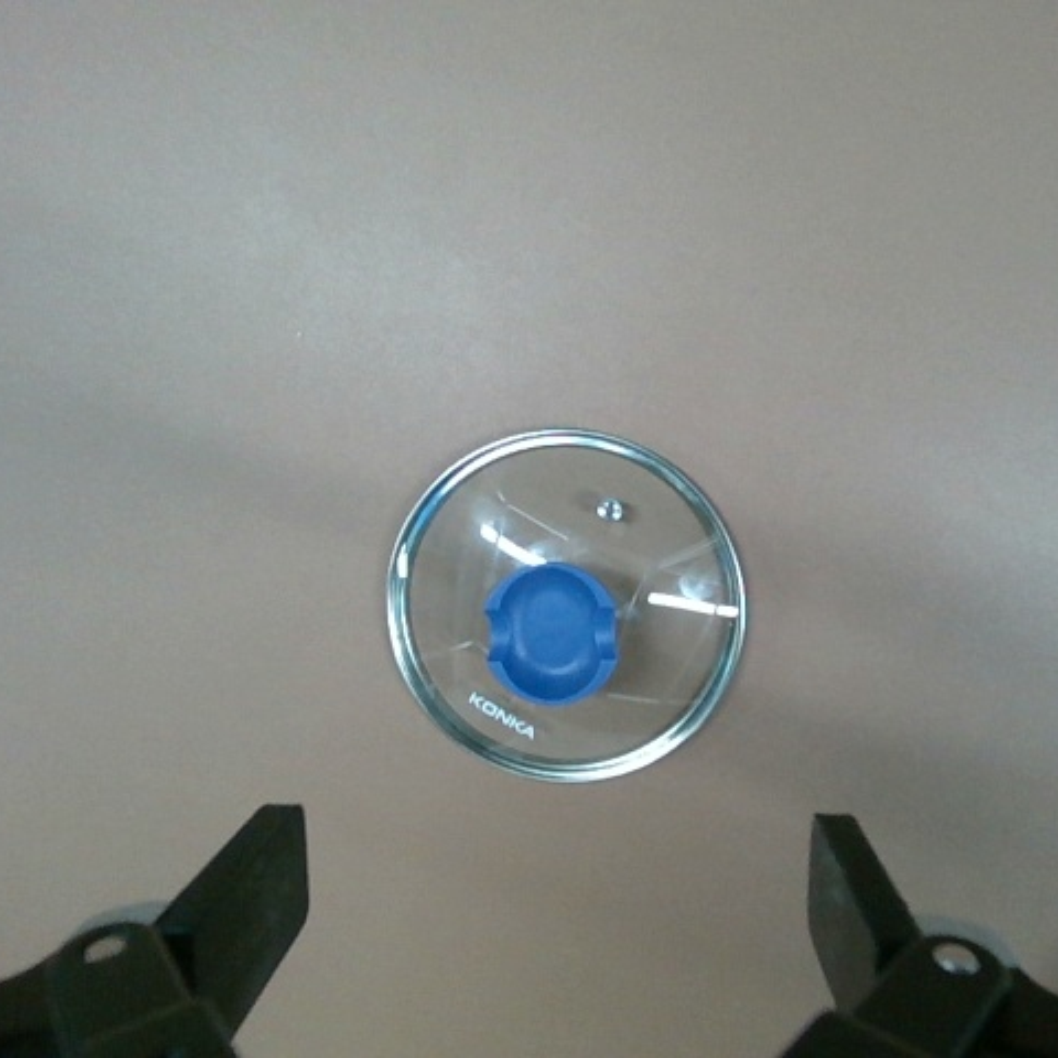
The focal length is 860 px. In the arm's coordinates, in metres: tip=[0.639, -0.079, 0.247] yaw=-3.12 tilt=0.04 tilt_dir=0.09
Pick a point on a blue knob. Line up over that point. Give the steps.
Blue knob: at (549, 611)
Going straight down, the gripper lands at: (609, 644)
Error right in the picture ≈ -0.025 m
Error up in the picture ≈ 0.014 m
Picture right, in the arm's axes = (cos(yaw), sin(yaw)) = (cos(-3.12), sin(-3.12)) = (-1.000, -0.022)
Picture up, in the arm's axes = (-sin(yaw), cos(yaw)) = (0.022, -1.000)
Move = error right × picture right + error up × picture up = -0.025 × (-1.000, -0.022) + 0.014 × (0.022, -1.000) = (0.025, -0.013) m
Goal = tip + move = (0.639, -0.079) + (0.025, -0.013) = (0.664, -0.092) m
Length of the move = √(0.025² + (-0.013)²) = 0.028 m
Lined up before moving (within 0.02 m)? 0.028 ≥ 0.02, so no
